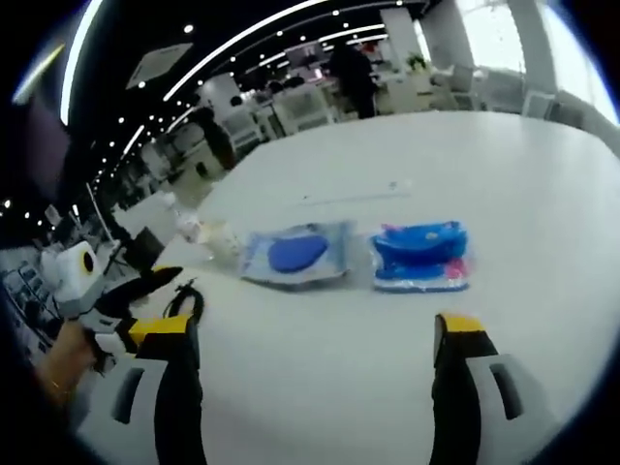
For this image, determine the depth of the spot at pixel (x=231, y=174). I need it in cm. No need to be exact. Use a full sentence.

Looking through the camera, the spot at pixel (x=231, y=174) is about 86cm away.

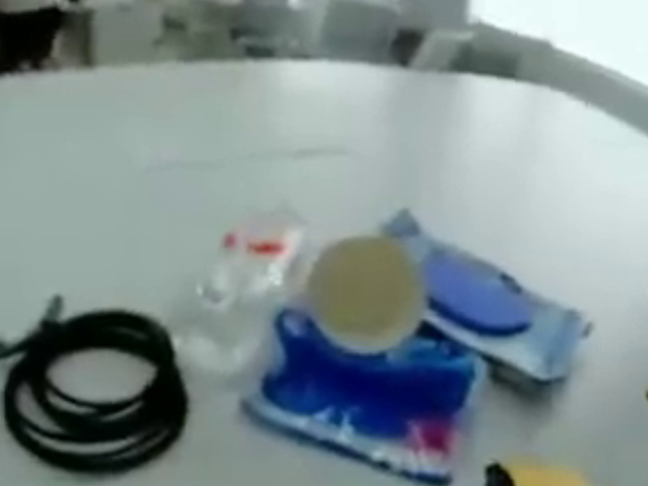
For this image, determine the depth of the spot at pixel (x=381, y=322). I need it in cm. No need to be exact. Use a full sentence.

Looking through the camera, the spot at pixel (x=381, y=322) is about 29cm away.

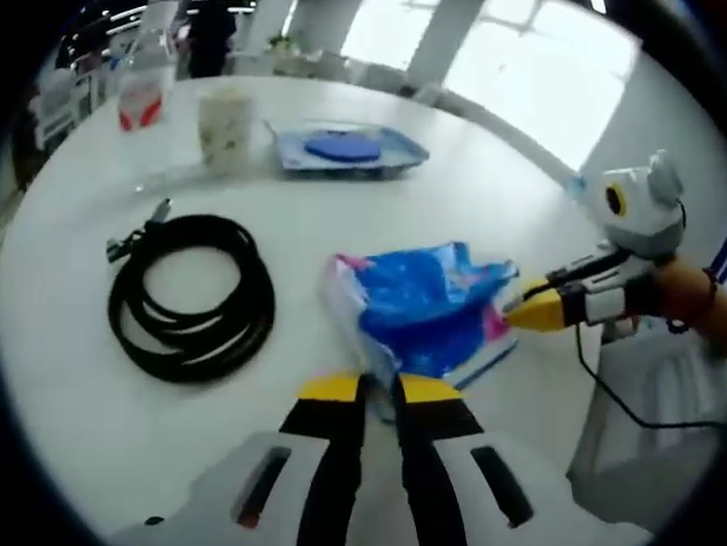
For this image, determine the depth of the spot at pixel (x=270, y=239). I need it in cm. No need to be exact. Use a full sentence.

Looking through the camera, the spot at pixel (x=270, y=239) is about 17cm away.

